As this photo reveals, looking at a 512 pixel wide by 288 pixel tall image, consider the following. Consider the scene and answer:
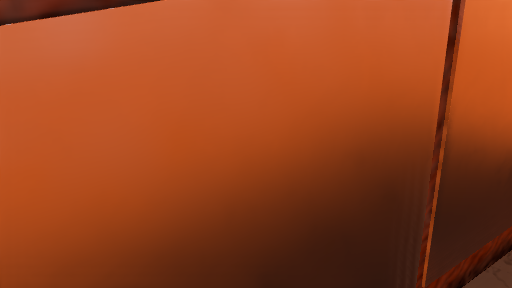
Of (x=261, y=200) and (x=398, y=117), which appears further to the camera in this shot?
(x=398, y=117)

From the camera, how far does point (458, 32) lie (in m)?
0.51

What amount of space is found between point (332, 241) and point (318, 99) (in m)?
0.24

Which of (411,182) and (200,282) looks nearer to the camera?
(200,282)

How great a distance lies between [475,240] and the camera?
79.6 cm

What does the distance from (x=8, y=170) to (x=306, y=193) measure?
1.085ft

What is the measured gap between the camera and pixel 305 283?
1.740 ft

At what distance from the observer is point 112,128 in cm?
30.8

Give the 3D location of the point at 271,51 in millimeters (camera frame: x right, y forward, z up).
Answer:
(16, 360, 98)

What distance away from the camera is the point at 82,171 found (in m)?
0.31

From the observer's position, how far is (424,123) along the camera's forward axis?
53.8 centimetres

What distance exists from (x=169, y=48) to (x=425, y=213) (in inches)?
22.62

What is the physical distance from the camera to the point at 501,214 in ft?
2.68

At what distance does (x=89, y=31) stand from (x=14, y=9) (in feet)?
0.17

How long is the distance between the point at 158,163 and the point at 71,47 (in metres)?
0.13

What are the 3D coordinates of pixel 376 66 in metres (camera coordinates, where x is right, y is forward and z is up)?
(0.157, 0.443, 0.101)

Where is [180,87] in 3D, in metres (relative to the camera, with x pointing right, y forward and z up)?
(-0.072, 0.326, 0.054)

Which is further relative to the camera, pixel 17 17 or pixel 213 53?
pixel 213 53

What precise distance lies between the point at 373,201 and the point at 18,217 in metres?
0.47

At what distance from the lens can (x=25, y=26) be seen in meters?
0.25

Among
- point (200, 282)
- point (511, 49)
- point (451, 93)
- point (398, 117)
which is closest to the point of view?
point (200, 282)

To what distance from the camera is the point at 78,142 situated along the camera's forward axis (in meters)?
0.30

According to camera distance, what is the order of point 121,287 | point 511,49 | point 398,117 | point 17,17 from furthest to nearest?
point 511,49 > point 398,117 > point 121,287 > point 17,17
